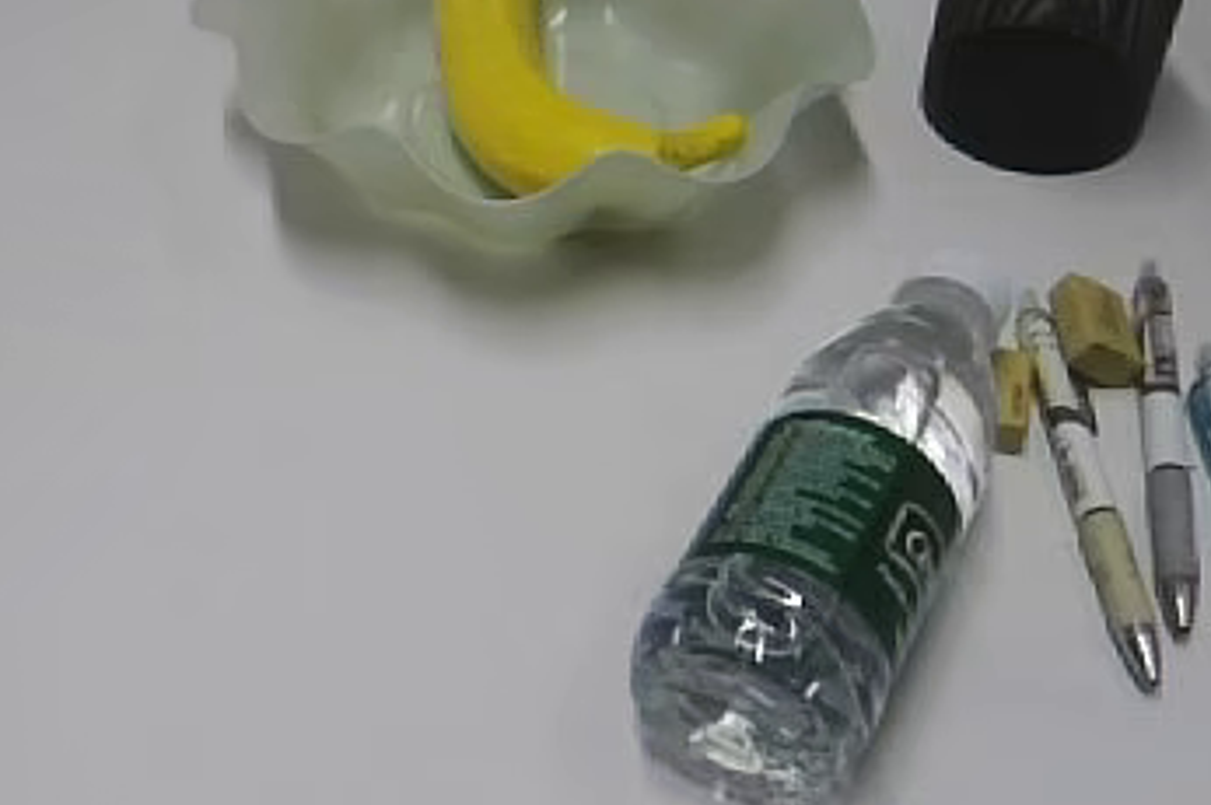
Measured point to point, the bottle at pixel x=771, y=645 and the banana at pixel x=519, y=127 are 8.9 inches apart.
Width-wise, the bottle comes in at 2.1 inches.
Of the banana and the bottle, the camera is closer to the bottle.
